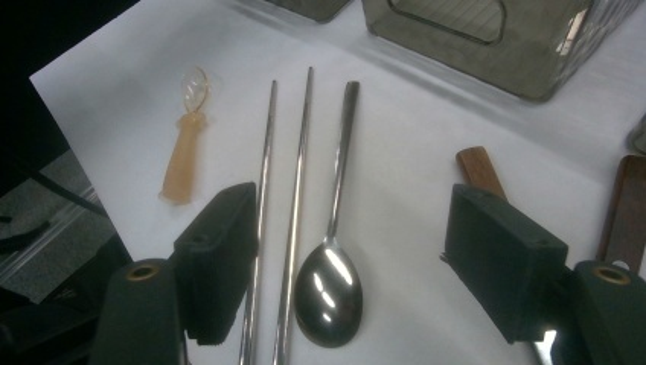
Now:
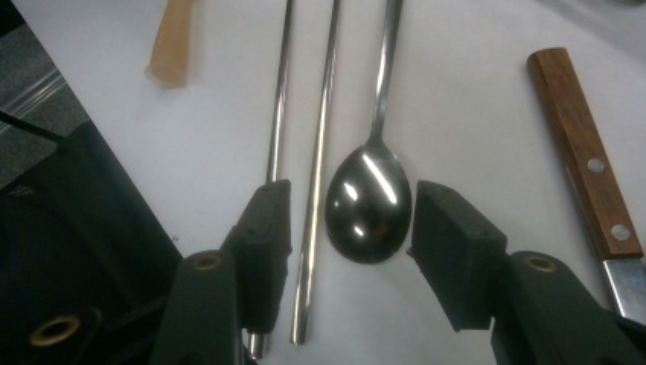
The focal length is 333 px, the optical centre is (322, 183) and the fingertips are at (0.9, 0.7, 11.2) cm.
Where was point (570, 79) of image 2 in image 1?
[488, 173]
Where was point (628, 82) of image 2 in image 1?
[542, 169]
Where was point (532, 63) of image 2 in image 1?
[458, 160]
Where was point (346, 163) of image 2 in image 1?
[312, 257]
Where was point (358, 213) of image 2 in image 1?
[324, 301]
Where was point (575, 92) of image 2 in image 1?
[493, 183]
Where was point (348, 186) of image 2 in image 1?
[313, 278]
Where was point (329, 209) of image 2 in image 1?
[298, 300]
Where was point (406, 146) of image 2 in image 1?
[361, 240]
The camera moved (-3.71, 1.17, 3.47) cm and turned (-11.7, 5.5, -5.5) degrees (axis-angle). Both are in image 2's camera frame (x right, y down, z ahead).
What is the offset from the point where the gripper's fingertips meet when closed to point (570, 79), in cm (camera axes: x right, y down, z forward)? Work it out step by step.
Same point in image 1: (488, 173)
Lens distortion: small
Without the rotation = (488, 173) rotated by (11.7, -5.5, 5.5) degrees = (456, 120)
Shift in x = 456 - 570 = -114 px
Pixels from centre = 456 - 322 = 134 px
Depth = (focal length * move right - pixels from centre * move ahead) / shift = (333 * (-3.71) - 134 * 3.47) / (-114) = (-1235.43 - 464.98) / (-114) = -1700.41 / (-114) = 14.9 cm
Right of the camera = (x - centre x) * depth / focal length = (570 - 322) * 14.9 / 333 = 11.1 cm
Down from the camera = (y - centre y) * depth / focal length = (79 - 183) * 14.9 / 333 = -4.7 cm
From the fingertips = (right, down, depth) - fingertips = (11.1, -4.7, 14.9) - (0.9, 0.7, 11.2) = (10.2, -5.4, 3.7) cm
Between the fingers? no
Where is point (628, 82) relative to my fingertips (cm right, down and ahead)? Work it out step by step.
Same point in image 1: (542, 169)
Lens distortion: small
Without the rotation = (542, 169) rotated by (11.7, -5.5, 5.5) degrees = (506, 121)
Shift in x = 506 - 628 = -122 px
Pixels from centre = 506 - 322 = 184 px
Depth = (focal length * move right - pixels from centre * move ahead) / shift = (333 * (-3.71) - 184 * 3.47) / (-122) = (-1235.43 - 638.48) / (-122) = -1873.91 / (-122) = 15.4 cm
Right of the camera ~ 14.3 cm
Down from the camera ~ -4.7 cm
From the fingertips = (right, down, depth) - fingertips = (14.3, -4.7, 15.4) - (0.9, 0.7, 11.2) = (13.4, -5.4, 4.2) cm
Between the fingers? no
